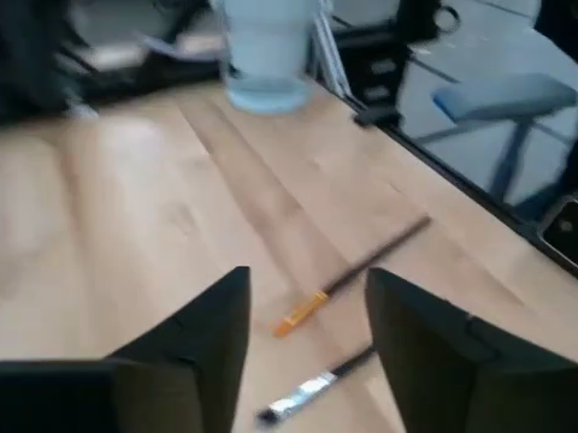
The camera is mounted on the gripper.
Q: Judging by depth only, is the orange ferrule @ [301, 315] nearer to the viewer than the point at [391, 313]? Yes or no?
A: no
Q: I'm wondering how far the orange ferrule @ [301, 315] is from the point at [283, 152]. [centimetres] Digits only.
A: 20.2
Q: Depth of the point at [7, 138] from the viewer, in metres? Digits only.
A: 0.415
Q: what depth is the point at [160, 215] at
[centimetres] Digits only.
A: 33.5
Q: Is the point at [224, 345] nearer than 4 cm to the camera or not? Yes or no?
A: no
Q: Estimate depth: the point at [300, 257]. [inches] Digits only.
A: 12.1
